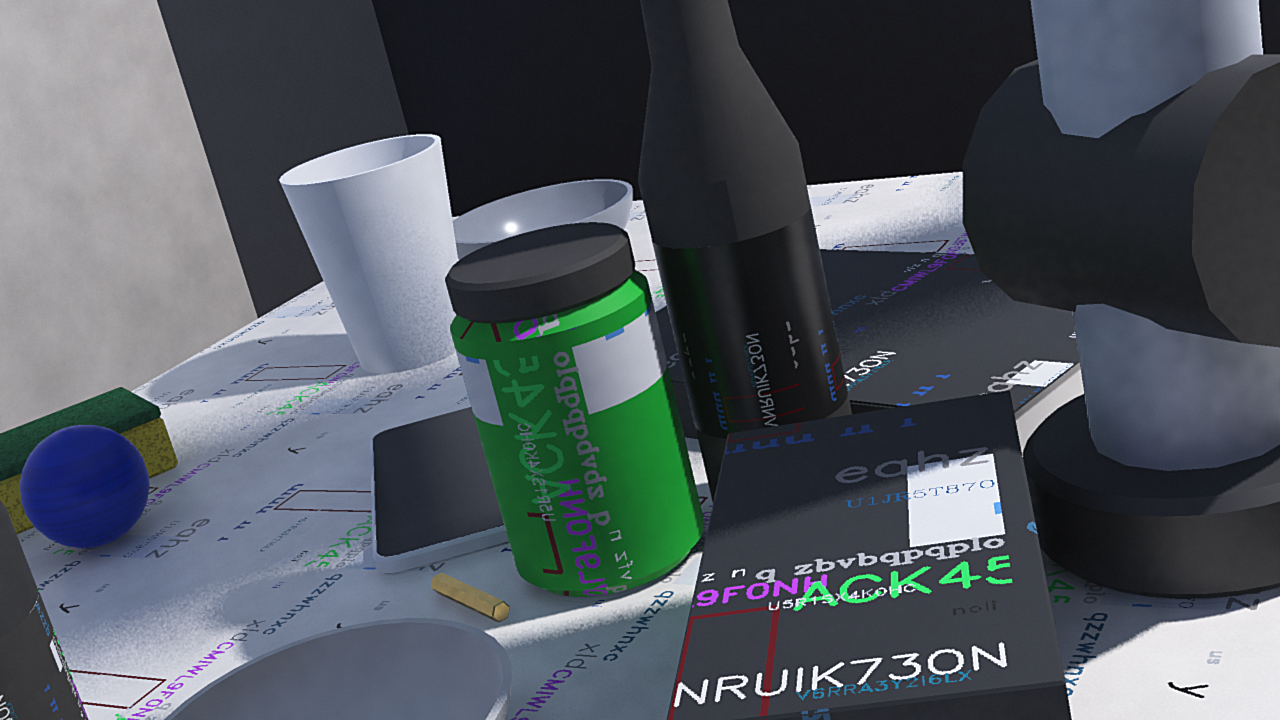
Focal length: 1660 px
Question: Compute the depth of the cup @ (382, 246) in camera coordinates.
Answer: Its depth is about 34.8 inches.

Question: Please tell me the depth of the point at (808, 154) as seen from the camera.
Answer: 158.7 inches or so.

Question: The phone @ (431, 494) is less than 10 inches from camera, true?
Answer: no

